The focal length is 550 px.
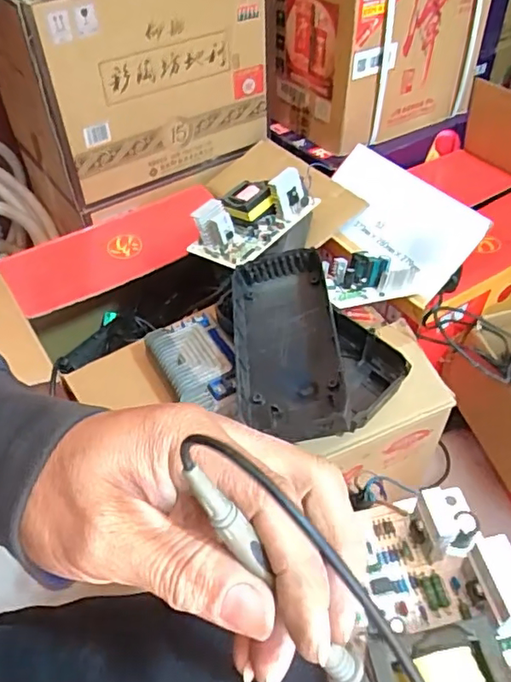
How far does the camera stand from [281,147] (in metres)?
0.965

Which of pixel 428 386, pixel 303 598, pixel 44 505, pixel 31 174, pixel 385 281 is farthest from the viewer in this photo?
pixel 31 174

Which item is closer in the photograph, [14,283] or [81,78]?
[81,78]

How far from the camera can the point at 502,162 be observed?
96.6cm

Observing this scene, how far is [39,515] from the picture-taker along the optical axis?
0.208 meters

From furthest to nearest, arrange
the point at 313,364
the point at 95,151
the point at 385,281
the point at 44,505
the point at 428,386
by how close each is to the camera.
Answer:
the point at 95,151, the point at 385,281, the point at 428,386, the point at 313,364, the point at 44,505

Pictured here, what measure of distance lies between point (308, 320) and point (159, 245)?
381 mm

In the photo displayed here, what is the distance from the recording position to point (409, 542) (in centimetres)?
30.3

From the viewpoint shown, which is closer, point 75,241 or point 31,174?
point 75,241

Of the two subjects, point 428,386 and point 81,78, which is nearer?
point 428,386

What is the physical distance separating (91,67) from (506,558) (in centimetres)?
75.7

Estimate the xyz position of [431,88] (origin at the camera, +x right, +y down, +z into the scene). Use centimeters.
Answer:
(31.0, -44.6, 94.1)

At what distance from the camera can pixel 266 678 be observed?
0.208 meters

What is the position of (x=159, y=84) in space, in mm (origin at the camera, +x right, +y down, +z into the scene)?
(-149, -397, 814)

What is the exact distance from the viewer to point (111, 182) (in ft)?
2.812

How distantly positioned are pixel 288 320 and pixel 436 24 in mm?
605

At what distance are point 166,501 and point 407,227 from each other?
663mm

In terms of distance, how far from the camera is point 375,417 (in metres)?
0.606

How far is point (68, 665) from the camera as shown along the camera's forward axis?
11.61 inches

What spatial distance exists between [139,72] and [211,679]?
77.0 cm

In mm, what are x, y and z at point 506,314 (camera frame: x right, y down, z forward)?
(378, -43, 838)

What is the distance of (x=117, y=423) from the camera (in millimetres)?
217

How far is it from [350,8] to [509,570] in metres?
0.795
